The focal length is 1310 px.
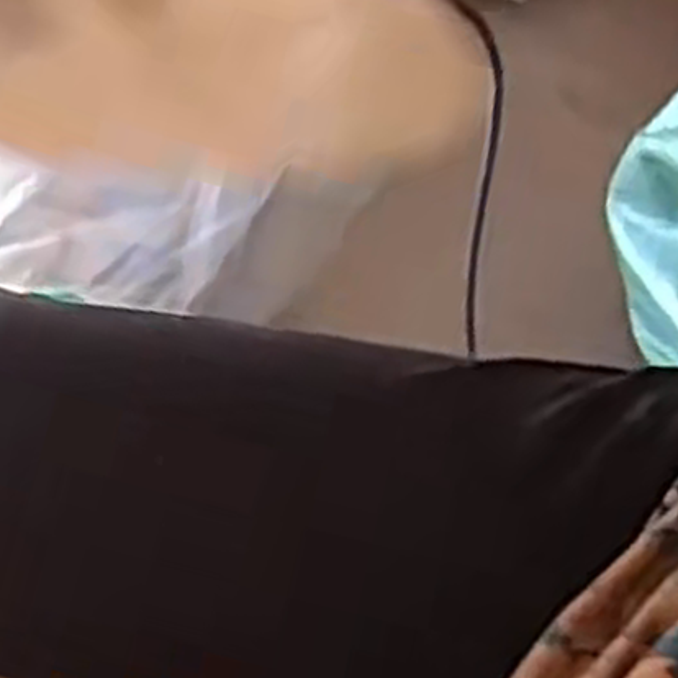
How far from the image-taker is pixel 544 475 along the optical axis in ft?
1.403

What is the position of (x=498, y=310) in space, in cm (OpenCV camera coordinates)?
(11.8, -2.2, 99.4)

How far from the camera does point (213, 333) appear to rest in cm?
43.6

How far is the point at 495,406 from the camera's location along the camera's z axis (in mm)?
444

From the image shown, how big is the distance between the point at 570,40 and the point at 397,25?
654mm

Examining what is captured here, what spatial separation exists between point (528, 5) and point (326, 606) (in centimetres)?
62.0

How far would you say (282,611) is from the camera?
42.6 centimetres

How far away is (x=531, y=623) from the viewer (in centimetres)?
42.6

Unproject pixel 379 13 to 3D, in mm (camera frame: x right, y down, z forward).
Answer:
(10, -80, 322)

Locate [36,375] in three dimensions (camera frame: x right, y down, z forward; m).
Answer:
(-0.097, 0.012, 0.413)

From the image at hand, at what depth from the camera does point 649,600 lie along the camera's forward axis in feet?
1.323

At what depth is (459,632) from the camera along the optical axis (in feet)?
1.398

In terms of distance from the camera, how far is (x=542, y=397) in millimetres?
455

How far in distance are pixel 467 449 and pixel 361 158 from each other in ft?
0.445

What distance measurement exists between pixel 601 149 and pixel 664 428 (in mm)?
551

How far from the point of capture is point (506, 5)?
944 millimetres

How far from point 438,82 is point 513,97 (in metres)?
0.657

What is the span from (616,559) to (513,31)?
60.4 cm
